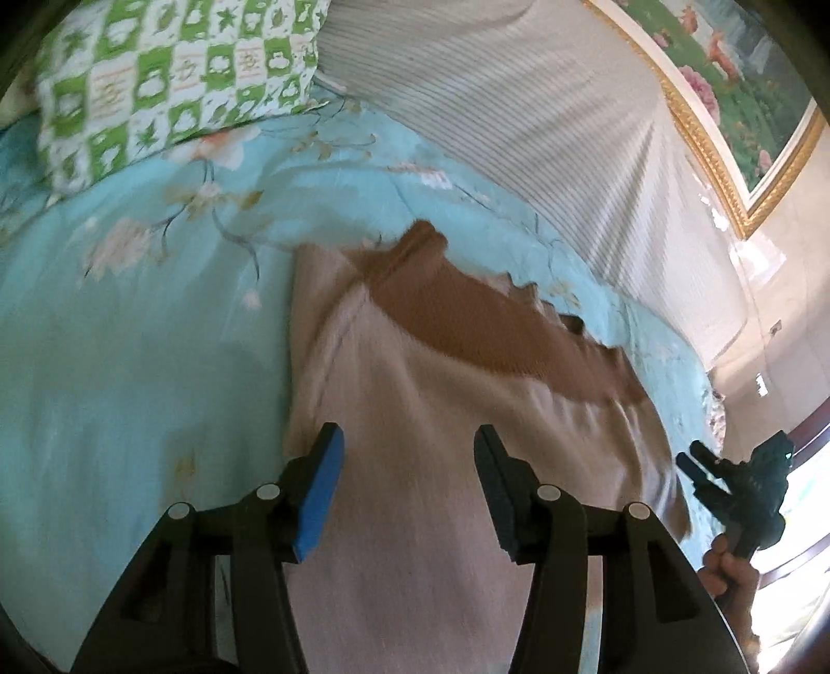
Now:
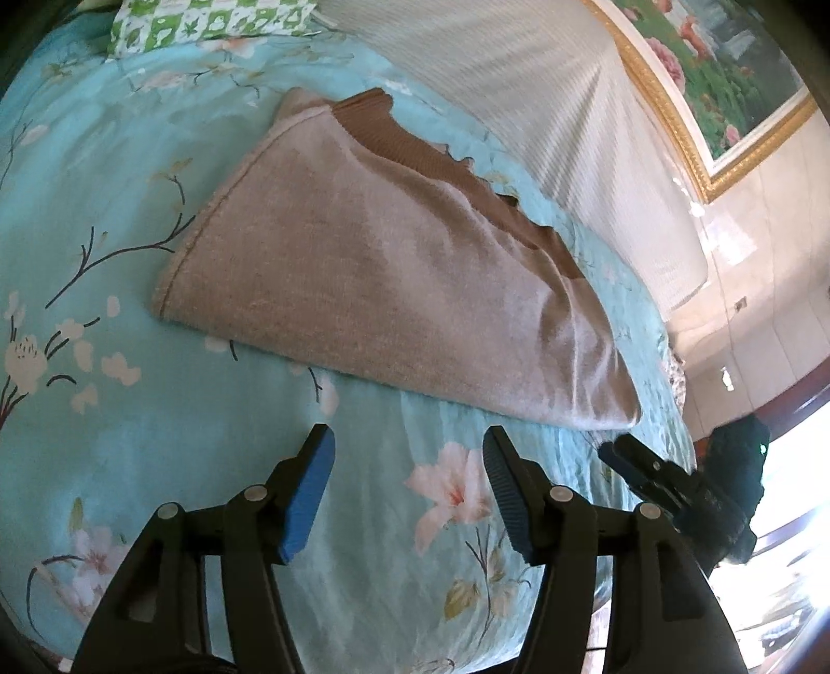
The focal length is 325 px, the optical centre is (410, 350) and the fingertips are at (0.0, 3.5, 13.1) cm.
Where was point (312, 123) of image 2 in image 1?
[352, 342]
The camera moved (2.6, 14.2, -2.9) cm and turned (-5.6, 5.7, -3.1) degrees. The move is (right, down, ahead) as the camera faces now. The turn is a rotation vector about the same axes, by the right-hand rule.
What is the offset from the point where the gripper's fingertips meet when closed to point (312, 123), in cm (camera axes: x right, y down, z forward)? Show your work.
Same point in image 1: (352, 342)
Lens distortion: too large to triangulate
Depth by eye ≈ 18.2 cm
Right of the camera ≈ -7.0 cm
Down from the camera ≈ -16.2 cm
From the fingertips = (right, down, depth) - fingertips = (-7.0, -16.2, 18.2) - (0.0, 3.5, 13.1) = (-7.0, -19.7, 5.1) cm
Between the fingers? no
